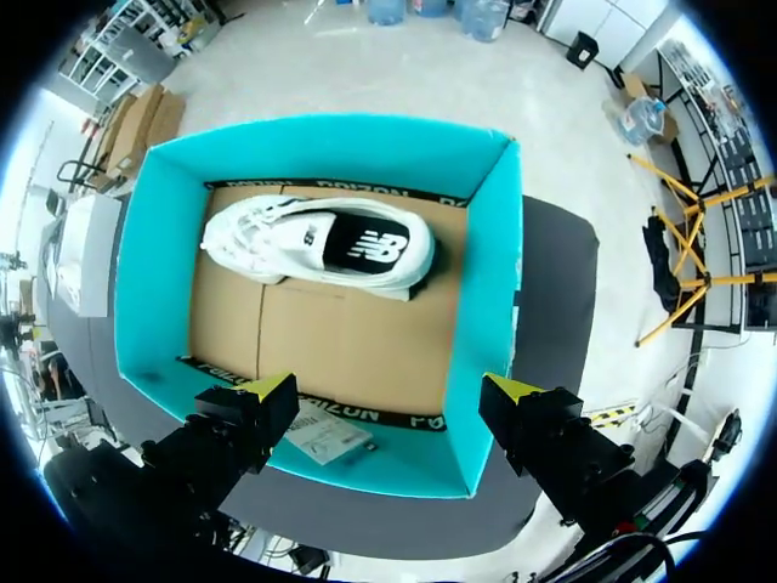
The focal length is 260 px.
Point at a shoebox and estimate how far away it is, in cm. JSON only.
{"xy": [395, 367], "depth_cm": 30.2}
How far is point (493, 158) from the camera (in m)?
0.19
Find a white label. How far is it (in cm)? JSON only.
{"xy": [317, 431], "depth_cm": 21.9}
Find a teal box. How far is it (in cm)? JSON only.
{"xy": [449, 163], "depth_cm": 21.4}
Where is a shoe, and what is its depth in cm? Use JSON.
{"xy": [362, 243], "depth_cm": 26.3}
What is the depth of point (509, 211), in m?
0.17
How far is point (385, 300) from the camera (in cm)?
30.6
